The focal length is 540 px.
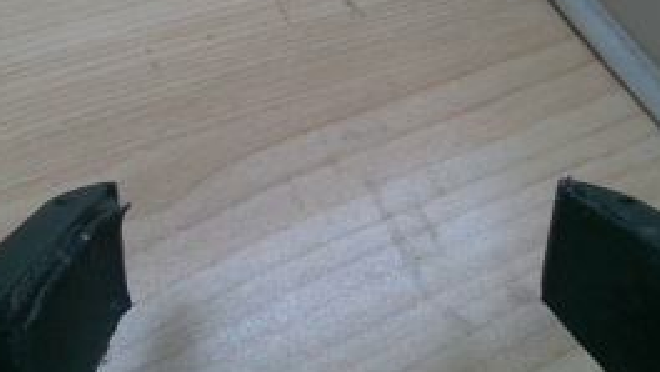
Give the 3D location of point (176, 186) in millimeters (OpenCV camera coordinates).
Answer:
(-40, 0, 137)

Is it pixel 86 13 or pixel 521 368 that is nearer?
pixel 521 368

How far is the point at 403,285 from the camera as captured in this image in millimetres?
130

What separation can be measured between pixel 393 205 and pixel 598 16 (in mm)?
87

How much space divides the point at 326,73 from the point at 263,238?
2.11 inches

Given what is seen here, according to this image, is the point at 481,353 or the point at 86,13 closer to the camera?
the point at 481,353

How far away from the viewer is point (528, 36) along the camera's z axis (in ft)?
0.56

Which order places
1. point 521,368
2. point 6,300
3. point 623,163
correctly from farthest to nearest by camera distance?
point 623,163
point 521,368
point 6,300

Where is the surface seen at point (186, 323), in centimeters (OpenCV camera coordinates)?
(-3.3, 3.1, 12.2)

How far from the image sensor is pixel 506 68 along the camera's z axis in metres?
0.16

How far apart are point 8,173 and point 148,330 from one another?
0.189ft

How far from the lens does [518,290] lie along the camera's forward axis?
132 millimetres

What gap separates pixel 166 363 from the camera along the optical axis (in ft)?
0.39

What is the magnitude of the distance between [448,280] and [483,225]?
0.70 inches

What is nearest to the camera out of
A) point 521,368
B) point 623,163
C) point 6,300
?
point 6,300

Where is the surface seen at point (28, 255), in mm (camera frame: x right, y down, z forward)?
(-39, 9, 67)

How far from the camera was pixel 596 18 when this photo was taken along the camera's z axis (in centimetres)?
16.6

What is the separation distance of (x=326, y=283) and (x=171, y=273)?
0.04 metres

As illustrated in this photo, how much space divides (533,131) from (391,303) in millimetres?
64

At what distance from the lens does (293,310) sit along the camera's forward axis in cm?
12.5

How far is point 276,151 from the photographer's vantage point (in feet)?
0.47

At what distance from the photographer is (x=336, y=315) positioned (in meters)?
0.13

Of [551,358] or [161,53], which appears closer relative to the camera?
[551,358]
